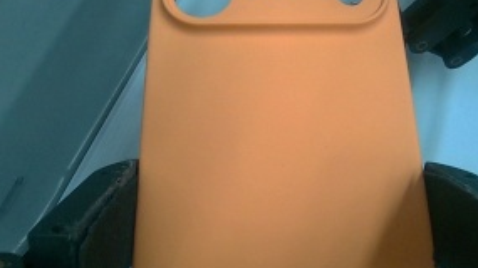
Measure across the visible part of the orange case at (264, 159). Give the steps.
True size ≈ 6.7 cm
Opposite edges: (141, 159), (420, 159)
Apparent size = 420 − 141 = 279 px
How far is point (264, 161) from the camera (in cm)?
8.6
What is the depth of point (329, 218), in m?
0.08
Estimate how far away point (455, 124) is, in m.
0.19
